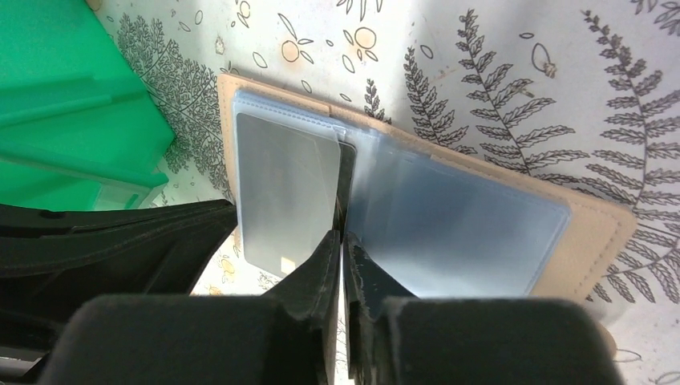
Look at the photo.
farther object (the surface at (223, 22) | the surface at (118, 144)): the surface at (118, 144)
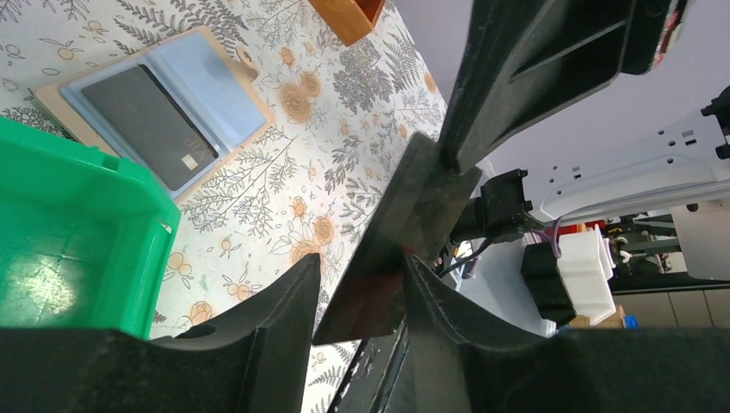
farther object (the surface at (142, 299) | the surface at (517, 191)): the surface at (517, 191)
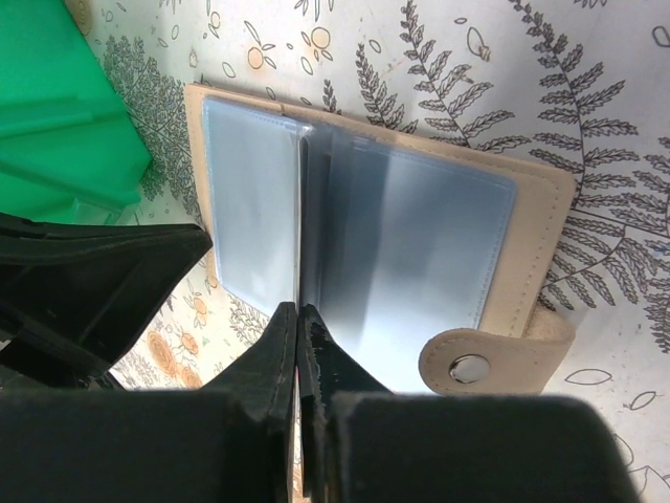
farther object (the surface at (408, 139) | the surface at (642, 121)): the surface at (408, 139)
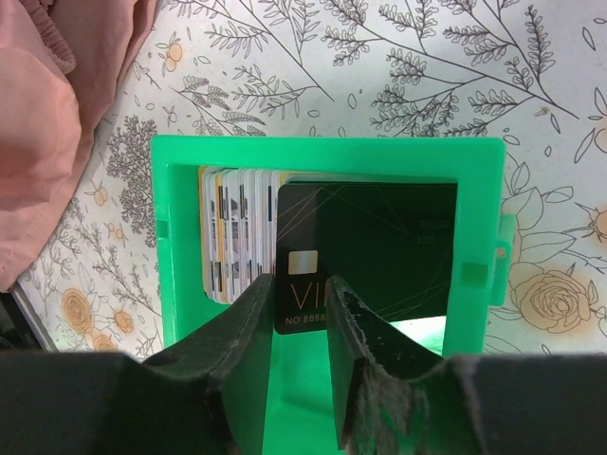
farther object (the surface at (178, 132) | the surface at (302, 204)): the surface at (178, 132)
